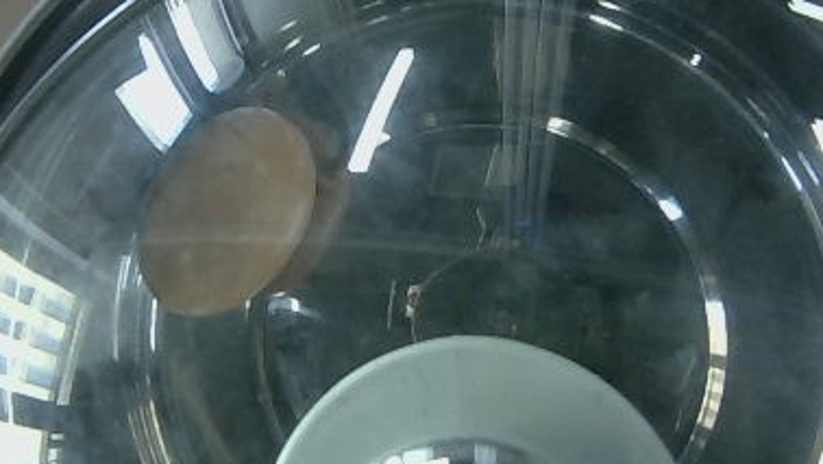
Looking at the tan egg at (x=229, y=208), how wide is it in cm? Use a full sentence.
The physical width of the tan egg at (x=229, y=208) comes out to 3.3 centimetres.
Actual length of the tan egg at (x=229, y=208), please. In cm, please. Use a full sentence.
The longest side of the tan egg at (x=229, y=208) is approximately 5.0 centimetres.
